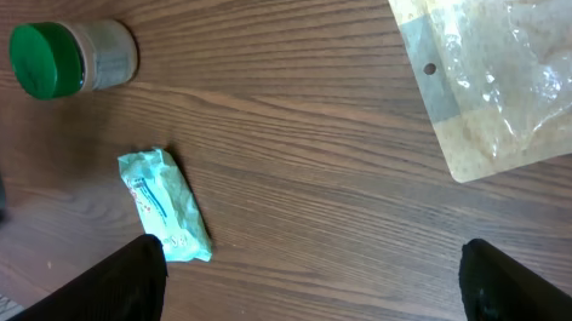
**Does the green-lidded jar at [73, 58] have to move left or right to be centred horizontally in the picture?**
right

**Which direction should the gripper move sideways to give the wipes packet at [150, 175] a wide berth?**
right

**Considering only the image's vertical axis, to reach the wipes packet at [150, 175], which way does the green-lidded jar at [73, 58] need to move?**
down

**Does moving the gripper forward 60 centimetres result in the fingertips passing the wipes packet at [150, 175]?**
yes

